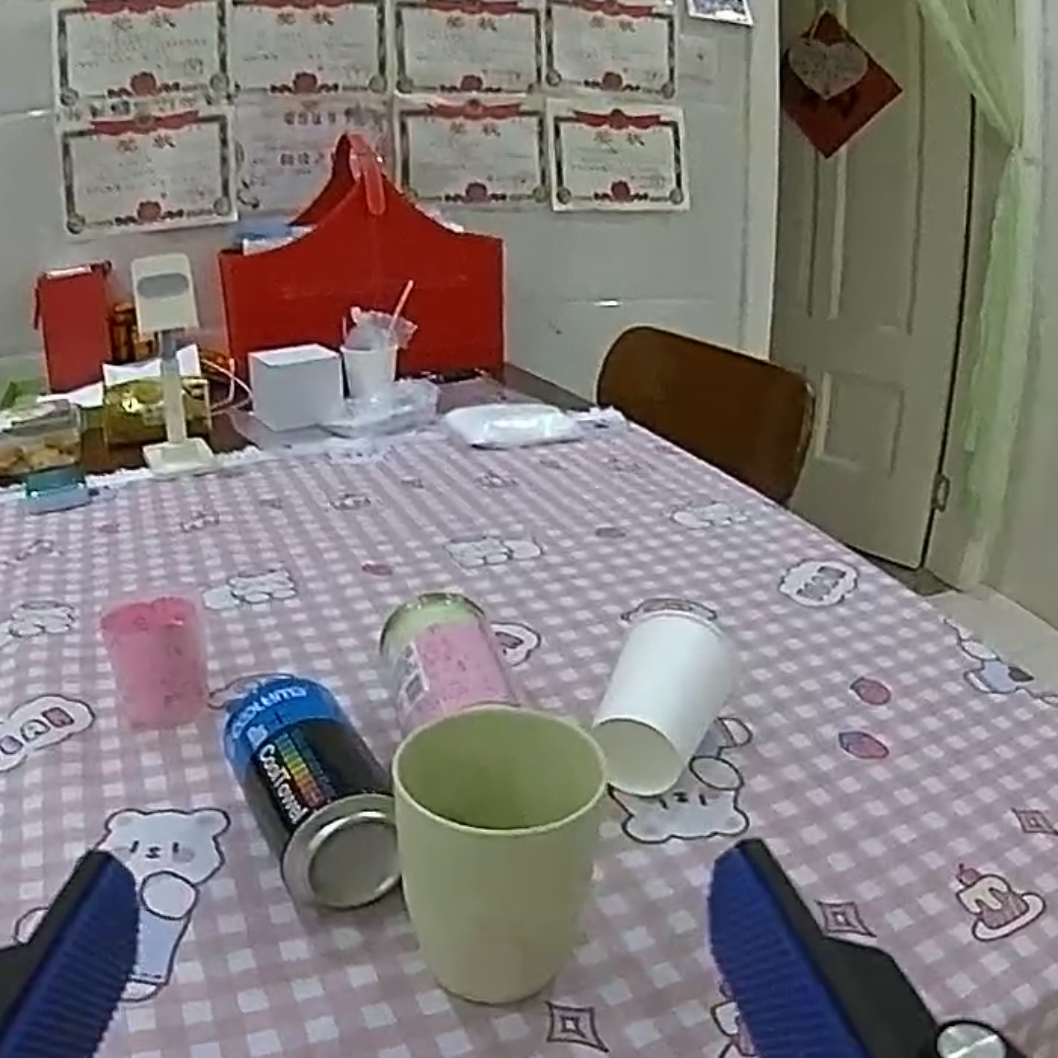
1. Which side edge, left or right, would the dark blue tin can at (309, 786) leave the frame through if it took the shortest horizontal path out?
left
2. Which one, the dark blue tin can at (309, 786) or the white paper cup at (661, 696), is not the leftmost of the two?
the white paper cup
